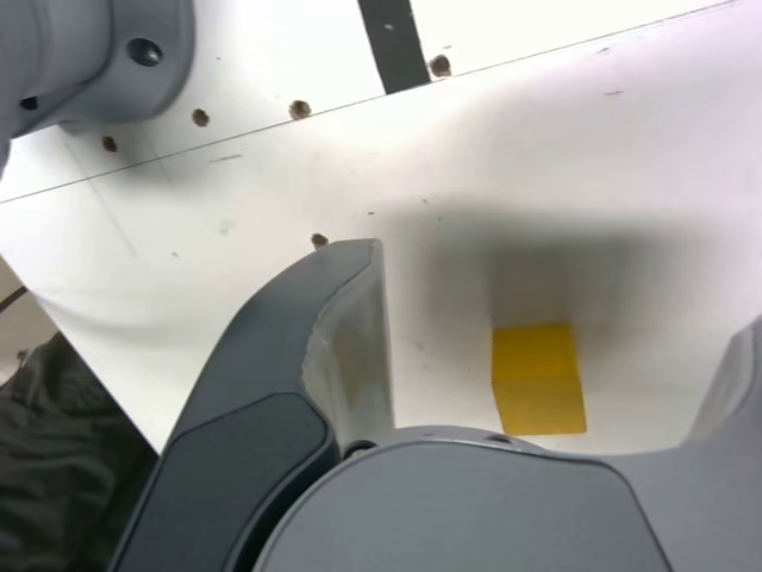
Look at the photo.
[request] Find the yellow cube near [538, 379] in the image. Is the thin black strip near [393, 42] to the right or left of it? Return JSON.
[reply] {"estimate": "left"}
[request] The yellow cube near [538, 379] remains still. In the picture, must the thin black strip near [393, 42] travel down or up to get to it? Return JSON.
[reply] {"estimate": "down"}
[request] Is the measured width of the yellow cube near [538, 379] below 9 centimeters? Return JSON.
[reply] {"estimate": true}
